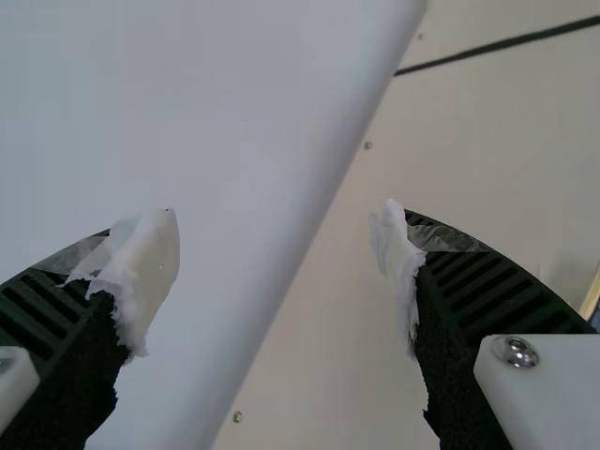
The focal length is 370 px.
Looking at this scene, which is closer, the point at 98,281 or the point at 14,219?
the point at 98,281

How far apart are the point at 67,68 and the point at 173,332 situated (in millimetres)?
335

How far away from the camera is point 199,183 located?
488 mm

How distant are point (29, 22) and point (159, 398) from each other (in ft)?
1.496

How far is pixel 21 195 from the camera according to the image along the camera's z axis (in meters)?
0.365

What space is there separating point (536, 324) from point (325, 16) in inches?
24.20

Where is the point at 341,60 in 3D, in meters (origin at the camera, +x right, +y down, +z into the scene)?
(0.071, -0.270, 0.621)

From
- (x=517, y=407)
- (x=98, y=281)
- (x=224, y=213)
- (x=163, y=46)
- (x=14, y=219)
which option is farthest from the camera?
(x=224, y=213)

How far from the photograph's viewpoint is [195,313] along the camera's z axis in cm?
50.3

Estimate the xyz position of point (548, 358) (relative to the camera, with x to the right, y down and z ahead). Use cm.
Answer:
(4.4, 2.5, 6.4)

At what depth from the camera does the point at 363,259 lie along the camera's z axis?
1.496 feet

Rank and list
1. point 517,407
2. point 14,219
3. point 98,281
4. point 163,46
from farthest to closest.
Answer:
point 163,46 > point 14,219 > point 98,281 > point 517,407

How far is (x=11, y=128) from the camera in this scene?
0.354 metres

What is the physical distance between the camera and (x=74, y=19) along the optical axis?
1.235ft

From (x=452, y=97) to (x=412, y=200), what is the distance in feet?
0.569

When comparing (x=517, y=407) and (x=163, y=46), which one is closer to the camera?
(x=517, y=407)

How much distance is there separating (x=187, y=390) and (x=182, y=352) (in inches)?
2.18

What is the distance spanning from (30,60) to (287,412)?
454mm

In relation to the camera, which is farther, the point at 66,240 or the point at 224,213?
the point at 224,213

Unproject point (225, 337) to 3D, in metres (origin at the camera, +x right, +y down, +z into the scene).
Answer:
(-0.107, 0.169, 0.521)

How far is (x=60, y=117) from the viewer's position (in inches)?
14.92

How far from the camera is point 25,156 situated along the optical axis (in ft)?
1.193

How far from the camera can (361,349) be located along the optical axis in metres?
0.397
